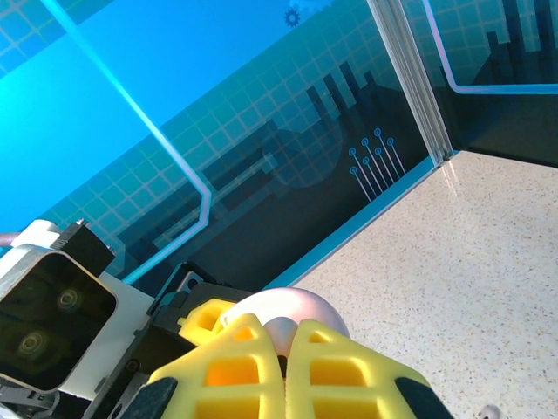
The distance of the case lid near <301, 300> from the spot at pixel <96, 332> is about 4 inches.
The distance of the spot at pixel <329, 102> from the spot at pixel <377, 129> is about 5 inches.
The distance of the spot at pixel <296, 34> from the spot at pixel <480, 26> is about 12 inches.
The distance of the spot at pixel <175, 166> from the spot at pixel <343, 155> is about 14 inches.
